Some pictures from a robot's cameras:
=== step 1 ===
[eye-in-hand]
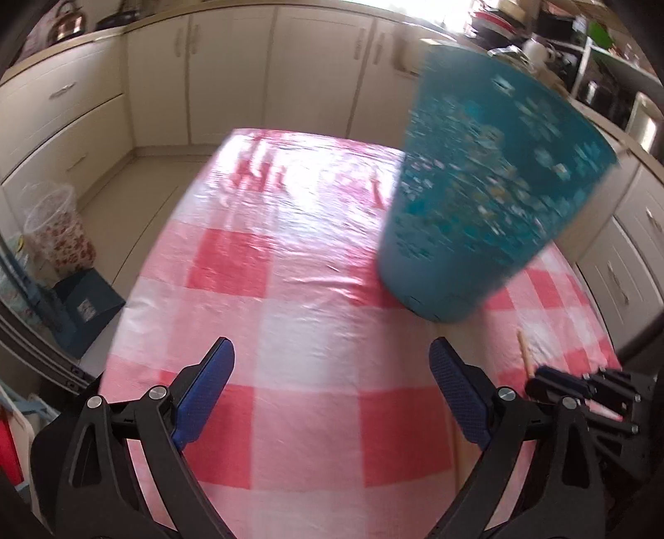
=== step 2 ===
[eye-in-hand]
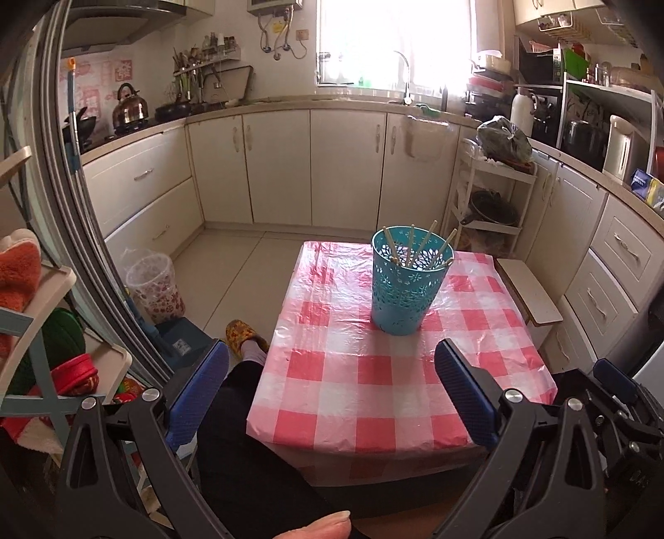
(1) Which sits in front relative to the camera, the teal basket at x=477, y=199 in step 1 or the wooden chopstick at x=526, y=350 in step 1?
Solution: Pretty sure it's the teal basket.
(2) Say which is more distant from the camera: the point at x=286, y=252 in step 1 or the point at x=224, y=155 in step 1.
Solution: The point at x=224, y=155 in step 1 is further away.
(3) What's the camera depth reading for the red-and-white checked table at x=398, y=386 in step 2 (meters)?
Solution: Around 0.359 m.
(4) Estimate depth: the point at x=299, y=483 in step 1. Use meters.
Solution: 0.088 m.
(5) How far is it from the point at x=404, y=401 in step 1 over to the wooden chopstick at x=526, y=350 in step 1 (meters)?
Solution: Straight line: 0.128 m.
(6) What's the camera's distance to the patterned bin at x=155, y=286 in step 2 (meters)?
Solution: It's about 0.815 m away.
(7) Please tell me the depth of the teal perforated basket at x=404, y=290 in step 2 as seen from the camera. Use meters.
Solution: I'd say 0.370 m.
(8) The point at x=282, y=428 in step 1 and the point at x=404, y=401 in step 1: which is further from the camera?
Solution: The point at x=404, y=401 in step 1 is more distant.
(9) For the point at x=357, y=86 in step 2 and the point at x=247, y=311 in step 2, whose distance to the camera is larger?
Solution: The point at x=357, y=86 in step 2 is the more distant one.
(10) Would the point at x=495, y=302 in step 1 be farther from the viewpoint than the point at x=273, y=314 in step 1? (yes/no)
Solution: Yes
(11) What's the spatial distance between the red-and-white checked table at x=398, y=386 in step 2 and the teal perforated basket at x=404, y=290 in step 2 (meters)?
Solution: Around 0.151 m, point to point.
